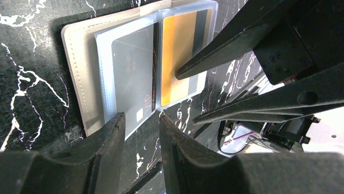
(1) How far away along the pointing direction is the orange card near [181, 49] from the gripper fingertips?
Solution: 6.1 cm.
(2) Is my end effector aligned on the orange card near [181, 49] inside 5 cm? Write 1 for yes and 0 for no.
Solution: 1
